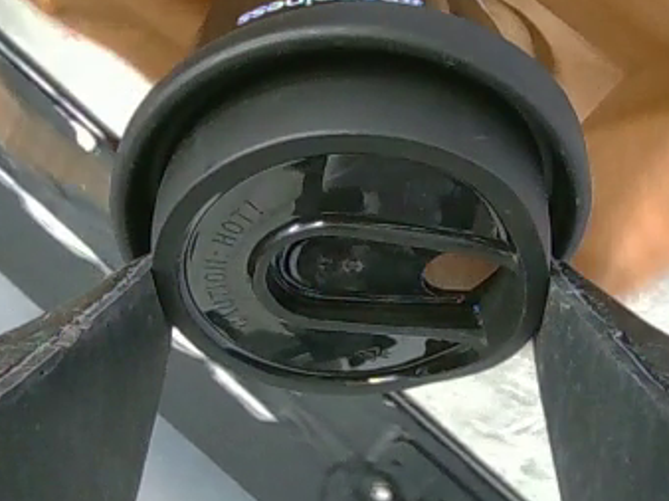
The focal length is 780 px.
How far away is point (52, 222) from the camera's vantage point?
1.822 feet

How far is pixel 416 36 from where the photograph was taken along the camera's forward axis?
0.119 metres

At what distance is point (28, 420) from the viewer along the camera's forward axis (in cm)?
9.4

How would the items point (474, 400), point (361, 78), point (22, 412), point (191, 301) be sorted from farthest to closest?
point (474, 400)
point (191, 301)
point (361, 78)
point (22, 412)

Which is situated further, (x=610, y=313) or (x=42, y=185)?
(x=42, y=185)

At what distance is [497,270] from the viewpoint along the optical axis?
0.141 metres

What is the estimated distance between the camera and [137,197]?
0.471 ft

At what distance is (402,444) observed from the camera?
526 mm

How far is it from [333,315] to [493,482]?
41.6cm

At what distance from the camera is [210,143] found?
0.126m

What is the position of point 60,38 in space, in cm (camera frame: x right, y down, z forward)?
(-19.3, -14.9, 54.6)

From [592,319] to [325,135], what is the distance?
0.155ft

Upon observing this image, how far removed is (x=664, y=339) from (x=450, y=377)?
2.50 inches

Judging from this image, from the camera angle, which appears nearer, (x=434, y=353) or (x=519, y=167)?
(x=519, y=167)

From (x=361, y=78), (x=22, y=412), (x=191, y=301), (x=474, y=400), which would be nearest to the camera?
(x=22, y=412)

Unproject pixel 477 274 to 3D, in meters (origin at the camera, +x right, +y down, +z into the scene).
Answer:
(0.027, 0.004, 0.143)

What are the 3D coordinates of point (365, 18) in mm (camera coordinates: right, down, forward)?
(5, -37, 121)

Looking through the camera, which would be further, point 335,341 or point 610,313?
point 335,341

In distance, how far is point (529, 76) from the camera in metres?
0.125

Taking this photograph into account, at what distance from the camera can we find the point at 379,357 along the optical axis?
15.9 cm

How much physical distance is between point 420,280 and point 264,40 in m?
0.053

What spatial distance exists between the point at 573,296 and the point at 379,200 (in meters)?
0.035
